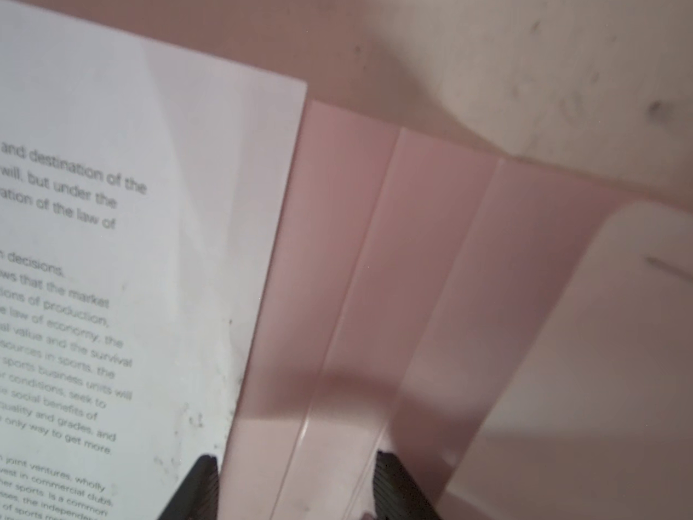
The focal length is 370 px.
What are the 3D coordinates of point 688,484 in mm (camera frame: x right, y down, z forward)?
(56, 35, 70)

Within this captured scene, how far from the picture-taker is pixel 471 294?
3.25 inches

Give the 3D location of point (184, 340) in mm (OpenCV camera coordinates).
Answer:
(-47, 22, 100)

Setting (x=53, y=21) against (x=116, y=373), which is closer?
(x=53, y=21)

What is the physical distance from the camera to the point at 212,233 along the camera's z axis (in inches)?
3.59

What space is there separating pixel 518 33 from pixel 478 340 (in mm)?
55

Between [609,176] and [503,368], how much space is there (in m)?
0.038

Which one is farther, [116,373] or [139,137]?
[116,373]

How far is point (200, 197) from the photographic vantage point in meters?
0.088

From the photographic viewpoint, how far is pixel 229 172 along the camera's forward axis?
87 mm

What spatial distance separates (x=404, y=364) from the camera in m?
0.092

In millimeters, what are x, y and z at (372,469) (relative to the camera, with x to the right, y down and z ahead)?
(6, 52, 99)

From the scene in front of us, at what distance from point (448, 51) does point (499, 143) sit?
0.020 metres

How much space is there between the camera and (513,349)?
3.16 inches

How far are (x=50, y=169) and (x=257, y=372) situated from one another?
0.245 feet

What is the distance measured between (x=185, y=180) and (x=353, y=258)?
0.045 m

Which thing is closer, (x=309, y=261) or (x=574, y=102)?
(x=574, y=102)

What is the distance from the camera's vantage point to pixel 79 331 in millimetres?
98

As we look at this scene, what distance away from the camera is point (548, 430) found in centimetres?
7.9

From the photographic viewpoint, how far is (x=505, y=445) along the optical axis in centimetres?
8.4
